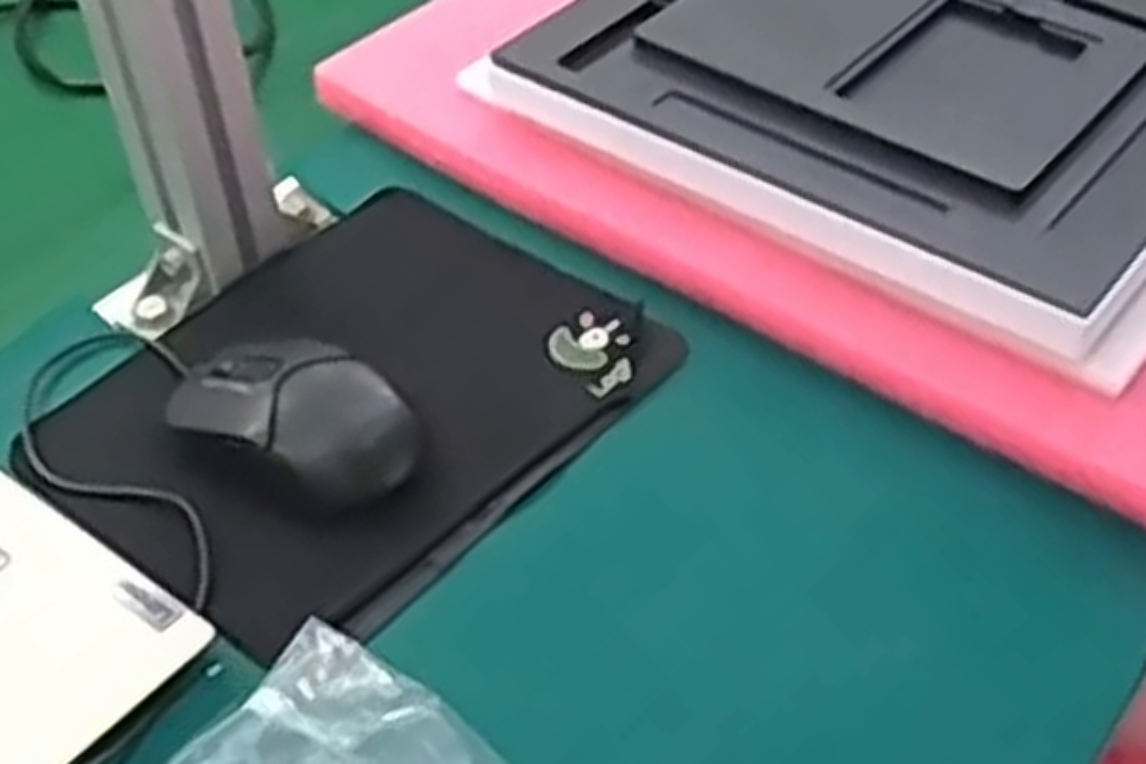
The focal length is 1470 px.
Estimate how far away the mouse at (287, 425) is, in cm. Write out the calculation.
Endpoints: (192, 367), (410, 478)
True size ≈ 9.3 cm
Size in pixels = √((410 − 192)² + (478 − 367)²) = 245 px
Distance = focal length × true size ÷ size in pixels = 1470 × 9.3 ÷ 245 = 55.8 cm
